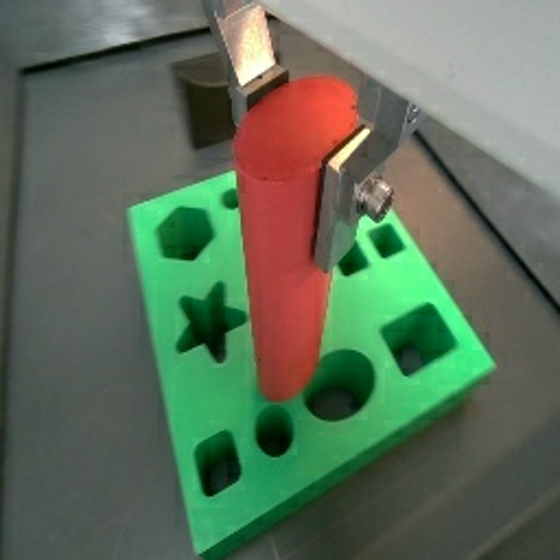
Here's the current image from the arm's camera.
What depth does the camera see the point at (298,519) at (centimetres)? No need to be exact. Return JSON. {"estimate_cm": 25}
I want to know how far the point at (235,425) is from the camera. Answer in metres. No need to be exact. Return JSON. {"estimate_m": 0.23}
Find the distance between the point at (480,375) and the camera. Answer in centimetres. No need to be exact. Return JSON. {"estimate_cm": 25}
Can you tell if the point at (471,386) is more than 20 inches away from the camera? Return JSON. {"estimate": false}
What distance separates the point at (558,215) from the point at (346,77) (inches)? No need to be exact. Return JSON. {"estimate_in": 12}
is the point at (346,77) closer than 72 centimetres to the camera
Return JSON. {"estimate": true}
